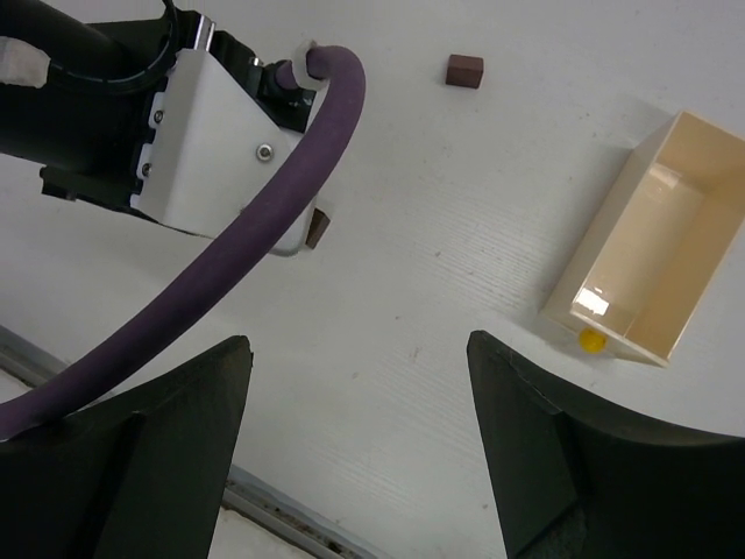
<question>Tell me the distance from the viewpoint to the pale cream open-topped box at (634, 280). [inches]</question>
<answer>Roughly 14.7 inches.</answer>
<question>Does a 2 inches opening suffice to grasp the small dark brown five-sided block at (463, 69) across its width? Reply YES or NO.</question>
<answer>YES.</answer>
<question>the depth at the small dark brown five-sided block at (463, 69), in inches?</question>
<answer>Roughly 14.9 inches.</answer>
